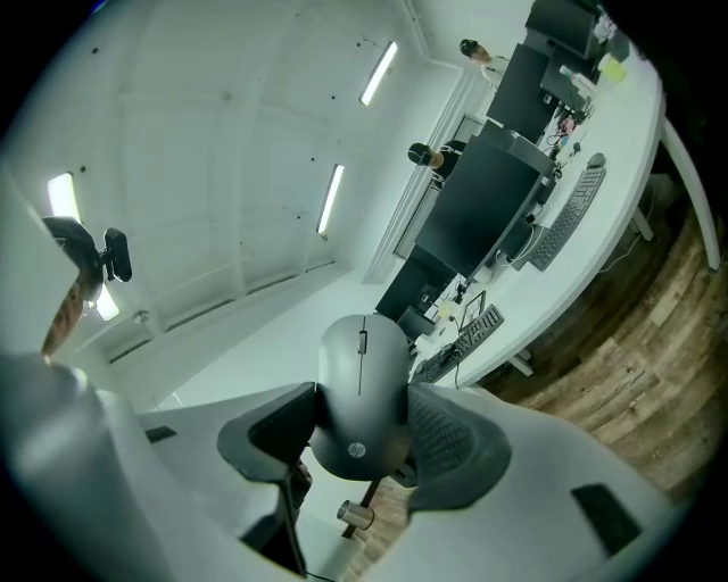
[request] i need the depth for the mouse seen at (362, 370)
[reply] Approximately 10.0 centimetres.
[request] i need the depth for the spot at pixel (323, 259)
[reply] Approximately 436.5 centimetres.
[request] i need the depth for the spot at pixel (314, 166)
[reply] Approximately 248.4 centimetres.
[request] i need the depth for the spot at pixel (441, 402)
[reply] Approximately 7.4 centimetres.
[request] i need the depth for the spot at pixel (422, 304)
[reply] Approximately 133.9 centimetres.
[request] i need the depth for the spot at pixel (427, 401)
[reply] Approximately 8.1 centimetres.
